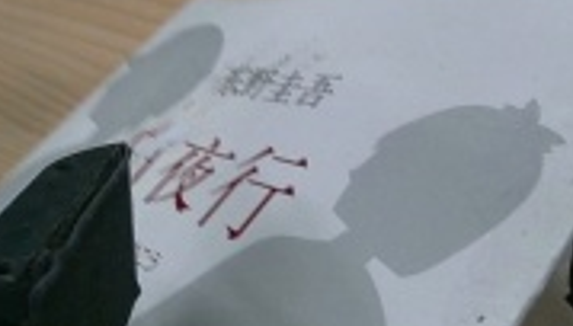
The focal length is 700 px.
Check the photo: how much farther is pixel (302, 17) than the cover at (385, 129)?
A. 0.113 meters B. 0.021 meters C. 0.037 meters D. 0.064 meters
D
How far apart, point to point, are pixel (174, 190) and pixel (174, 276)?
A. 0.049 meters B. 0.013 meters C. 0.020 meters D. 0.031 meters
D
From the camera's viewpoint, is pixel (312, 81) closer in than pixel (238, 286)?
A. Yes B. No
B
